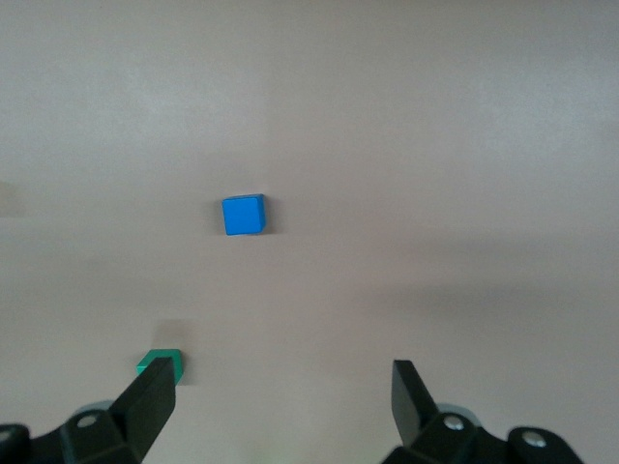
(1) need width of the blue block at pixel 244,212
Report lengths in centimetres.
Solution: 5.5
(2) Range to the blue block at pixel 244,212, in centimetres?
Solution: 50.9
